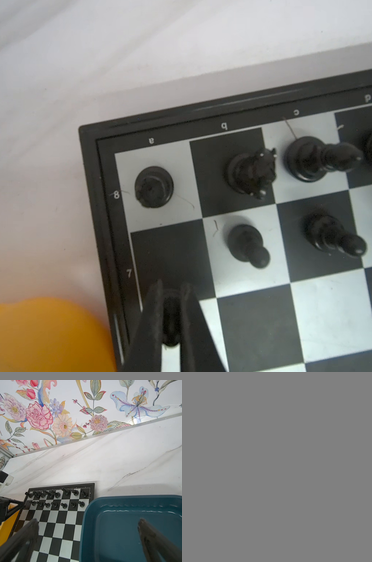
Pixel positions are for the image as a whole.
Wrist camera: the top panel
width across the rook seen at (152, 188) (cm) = 1.8
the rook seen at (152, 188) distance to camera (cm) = 10.9
